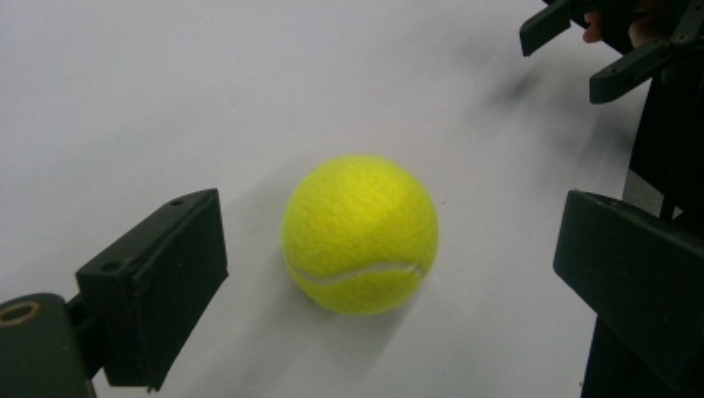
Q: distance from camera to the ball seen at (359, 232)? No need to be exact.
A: 122 mm
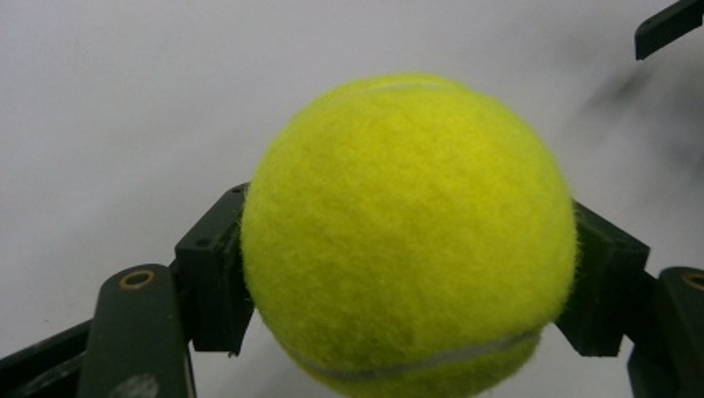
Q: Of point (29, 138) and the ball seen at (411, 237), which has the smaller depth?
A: the ball seen at (411, 237)
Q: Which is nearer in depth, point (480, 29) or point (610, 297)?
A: point (610, 297)
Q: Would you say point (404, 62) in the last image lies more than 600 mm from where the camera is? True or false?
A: false
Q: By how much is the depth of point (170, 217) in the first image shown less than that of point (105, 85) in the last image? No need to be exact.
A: 119 mm
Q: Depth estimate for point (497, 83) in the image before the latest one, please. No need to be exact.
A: 307 mm
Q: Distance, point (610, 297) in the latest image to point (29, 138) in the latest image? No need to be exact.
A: 243 mm
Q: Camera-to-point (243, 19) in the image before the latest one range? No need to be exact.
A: 253 mm
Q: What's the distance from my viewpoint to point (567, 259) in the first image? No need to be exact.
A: 90 mm
